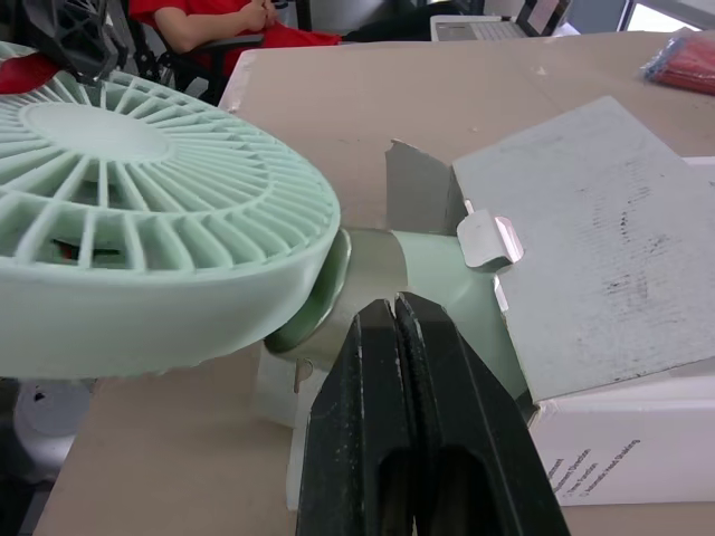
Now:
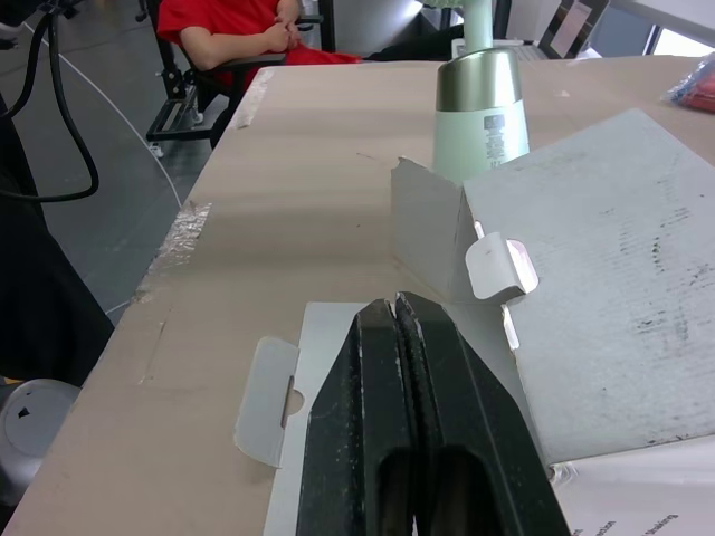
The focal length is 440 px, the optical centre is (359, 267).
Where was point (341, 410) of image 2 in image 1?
on the gripper
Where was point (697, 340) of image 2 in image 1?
[655, 296]
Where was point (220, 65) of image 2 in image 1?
[197, 47]
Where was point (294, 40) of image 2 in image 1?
[271, 19]
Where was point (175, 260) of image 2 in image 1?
hidden
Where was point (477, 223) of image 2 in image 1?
[467, 201]
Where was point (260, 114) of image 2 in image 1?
[247, 99]
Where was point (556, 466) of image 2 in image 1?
[541, 403]
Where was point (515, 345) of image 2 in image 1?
[505, 308]
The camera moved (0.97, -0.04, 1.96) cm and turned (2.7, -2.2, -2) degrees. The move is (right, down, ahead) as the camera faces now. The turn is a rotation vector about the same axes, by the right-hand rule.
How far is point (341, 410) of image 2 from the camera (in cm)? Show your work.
Same point in image 1: it moves with the camera, so can't triangulate
Depth by eye ≈ 6.6 cm
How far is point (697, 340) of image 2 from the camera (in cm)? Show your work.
Same point in image 1: (655, 296)
Lens distortion: small
Without the rotation = (655, 296) rotated by (-2.7, 2.2, 2) degrees = (680, 329)
Parallax in x = 680 − 697 = -17 px
Pixels from centre = 680 − 359 = 321 px
Depth = (focal length × move right − pixels from centre × move ahead) ÷ parallax = (440 × 0.97 − 321 × 1.96) ÷ (-17) = (426.8 − 629.16) ÷ (-17) = -202.36 ÷ (-17) = 11.9 cm
